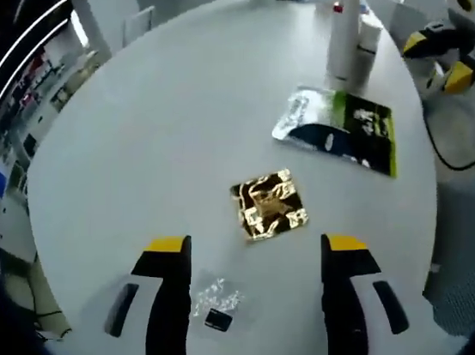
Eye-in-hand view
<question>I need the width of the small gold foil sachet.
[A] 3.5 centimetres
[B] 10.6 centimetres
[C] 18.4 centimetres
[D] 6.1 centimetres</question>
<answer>D</answer>
